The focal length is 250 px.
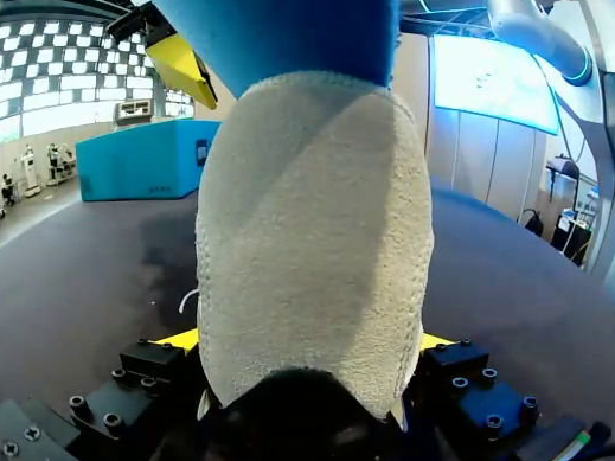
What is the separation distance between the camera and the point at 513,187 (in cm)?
190.9

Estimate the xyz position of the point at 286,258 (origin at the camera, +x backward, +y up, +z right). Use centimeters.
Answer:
(-5.6, -0.6, -0.5)

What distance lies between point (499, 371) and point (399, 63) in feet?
7.724

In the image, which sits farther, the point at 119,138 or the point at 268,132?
the point at 119,138

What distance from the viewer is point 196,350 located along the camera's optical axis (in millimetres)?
77

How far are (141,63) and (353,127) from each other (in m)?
6.770

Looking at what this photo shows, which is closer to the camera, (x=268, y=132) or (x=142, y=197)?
(x=268, y=132)

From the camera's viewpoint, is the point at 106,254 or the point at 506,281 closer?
the point at 506,281

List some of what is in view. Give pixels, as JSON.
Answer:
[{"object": "insole", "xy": [274, 4]}]

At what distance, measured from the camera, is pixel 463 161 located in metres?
1.968

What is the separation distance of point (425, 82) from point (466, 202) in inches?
74.69

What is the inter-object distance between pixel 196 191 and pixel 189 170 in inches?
1.82

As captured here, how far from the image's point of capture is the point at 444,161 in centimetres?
197.3

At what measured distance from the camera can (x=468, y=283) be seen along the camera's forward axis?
191 millimetres

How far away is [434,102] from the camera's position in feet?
5.437

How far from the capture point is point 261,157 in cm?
5.5

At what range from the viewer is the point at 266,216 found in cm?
5.6

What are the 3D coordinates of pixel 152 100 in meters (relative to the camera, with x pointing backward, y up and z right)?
(-2.835, 1.954, -2.302)
